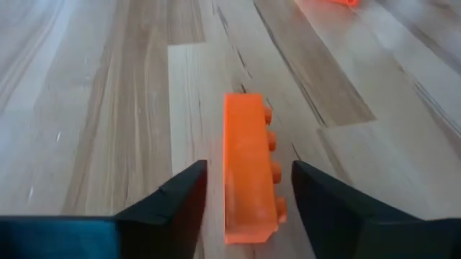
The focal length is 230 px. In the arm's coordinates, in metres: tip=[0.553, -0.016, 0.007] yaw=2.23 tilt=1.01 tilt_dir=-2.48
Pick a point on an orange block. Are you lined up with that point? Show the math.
Orange block: at (249, 167)
Going straight down, the gripper lands at: (253, 172)
Gap right in the image ≈ -0.003 m
Gap up in the image ≈ -0.006 m (measured in the arm's xy plane; from this camera angle, the point appears above the landing spot)
Image right, in the arm's axes = (cos(yaw), sin(yaw)) = (cos(2.23), sin(2.23)) = (-0.612, 0.790)
Image up, in the arm's axes = (-sin(yaw), cos(yaw)) = (-0.790, -0.612)
Move = gap right · image right + gap up · image up = -0.003 · (-0.612, 0.790) + (-0.006) · (-0.790, -0.612) = (0.007, 0.001) m
Target = tip + move = (0.553, -0.016) + (0.007, 0.001) = (0.560, -0.015) m
Length of the move = √(0.007² + 0.001²) = 0.007 m
Lined up (within 0.02 m)? 0.007 < 0.02, so yes
